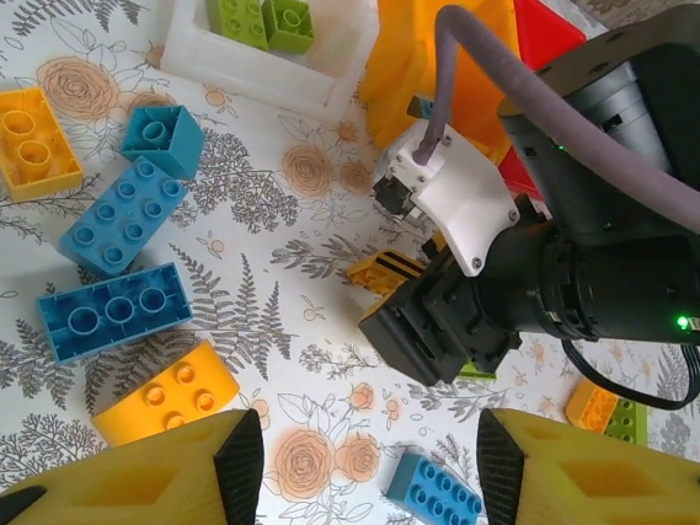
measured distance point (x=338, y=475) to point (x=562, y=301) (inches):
6.9
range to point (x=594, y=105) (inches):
5.8
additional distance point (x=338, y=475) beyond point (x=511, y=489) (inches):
8.8
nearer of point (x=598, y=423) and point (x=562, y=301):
point (x=562, y=301)
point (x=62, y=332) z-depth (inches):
8.6
